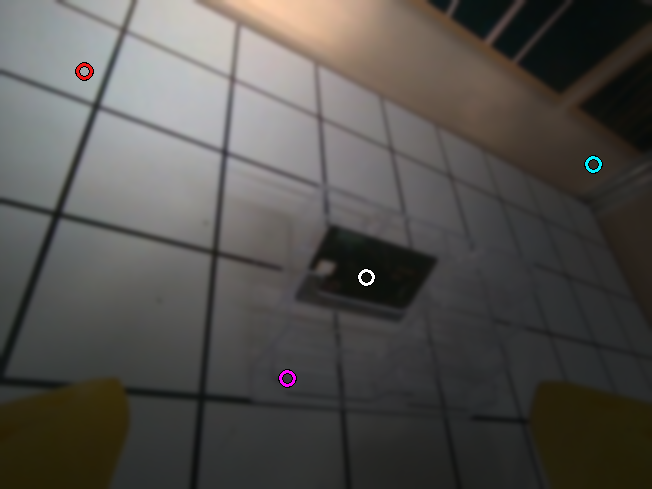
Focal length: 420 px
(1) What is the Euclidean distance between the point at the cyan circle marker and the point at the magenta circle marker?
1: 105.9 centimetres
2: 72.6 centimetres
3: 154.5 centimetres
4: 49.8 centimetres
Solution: 2
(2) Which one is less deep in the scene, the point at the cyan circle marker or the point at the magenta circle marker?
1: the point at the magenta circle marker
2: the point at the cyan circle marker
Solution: 1
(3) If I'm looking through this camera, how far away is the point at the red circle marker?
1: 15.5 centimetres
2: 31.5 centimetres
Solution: 2
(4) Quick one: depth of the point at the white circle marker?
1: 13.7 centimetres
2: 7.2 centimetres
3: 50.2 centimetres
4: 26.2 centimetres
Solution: 4
